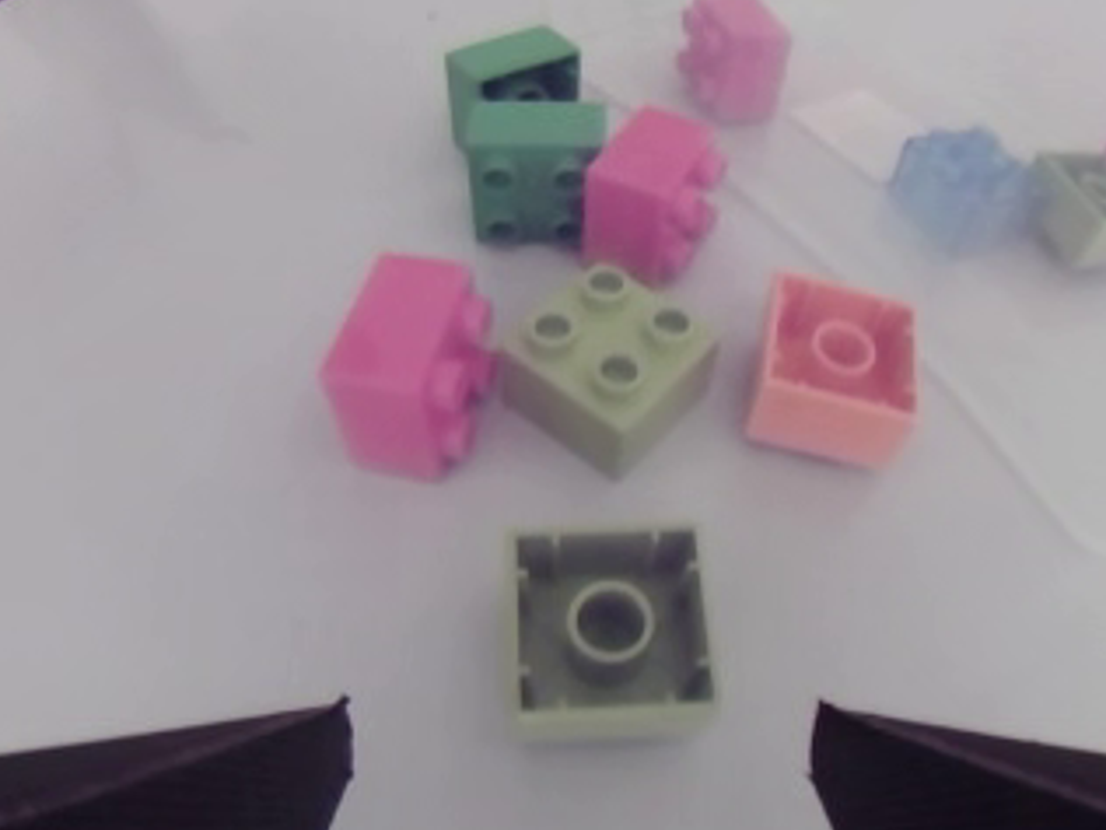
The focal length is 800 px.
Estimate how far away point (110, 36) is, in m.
0.263
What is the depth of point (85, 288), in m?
0.185
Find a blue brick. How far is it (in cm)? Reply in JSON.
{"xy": [960, 187], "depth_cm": 18.1}
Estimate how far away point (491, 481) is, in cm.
15.9
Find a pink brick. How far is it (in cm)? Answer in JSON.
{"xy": [407, 369], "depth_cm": 13.3}
